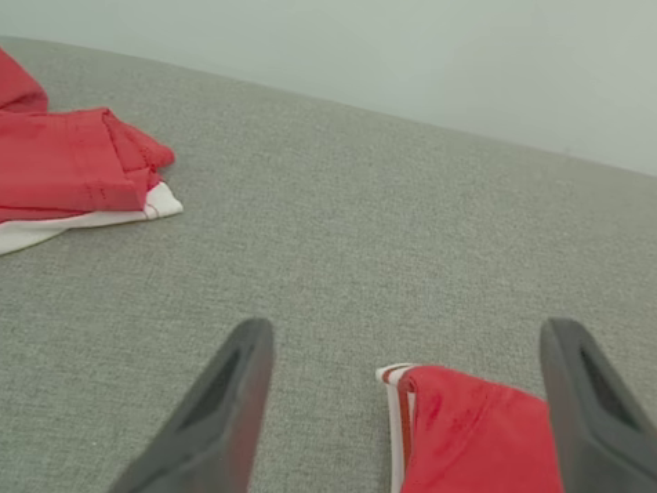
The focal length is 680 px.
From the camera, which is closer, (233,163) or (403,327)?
(403,327)

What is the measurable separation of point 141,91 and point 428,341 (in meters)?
0.243

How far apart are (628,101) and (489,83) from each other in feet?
0.434

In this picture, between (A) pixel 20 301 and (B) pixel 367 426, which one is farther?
(A) pixel 20 301

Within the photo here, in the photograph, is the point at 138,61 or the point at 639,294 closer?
the point at 639,294

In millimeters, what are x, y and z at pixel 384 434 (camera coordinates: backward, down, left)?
(-240, 68, -20)

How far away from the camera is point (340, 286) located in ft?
0.970

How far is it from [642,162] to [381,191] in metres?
0.395

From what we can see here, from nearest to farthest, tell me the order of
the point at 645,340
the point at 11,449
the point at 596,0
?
the point at 11,449, the point at 645,340, the point at 596,0

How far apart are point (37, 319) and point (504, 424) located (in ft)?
0.566

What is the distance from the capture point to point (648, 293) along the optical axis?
33.1cm

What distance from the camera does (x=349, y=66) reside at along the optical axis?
0.608 metres

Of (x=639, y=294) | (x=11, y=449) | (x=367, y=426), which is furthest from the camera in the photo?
(x=639, y=294)

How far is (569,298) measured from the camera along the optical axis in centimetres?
31.4

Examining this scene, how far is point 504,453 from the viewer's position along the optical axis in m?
0.214

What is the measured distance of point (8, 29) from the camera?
614mm

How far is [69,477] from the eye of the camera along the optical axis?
21.4 centimetres

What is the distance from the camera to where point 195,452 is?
0.078 meters

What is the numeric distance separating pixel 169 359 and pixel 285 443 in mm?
54

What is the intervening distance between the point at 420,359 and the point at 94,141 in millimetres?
182

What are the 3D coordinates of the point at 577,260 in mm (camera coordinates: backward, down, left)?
(-343, 7, -130)

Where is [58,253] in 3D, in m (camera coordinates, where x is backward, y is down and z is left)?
(-0.285, 0.003, 0.109)

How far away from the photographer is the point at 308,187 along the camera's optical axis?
353mm
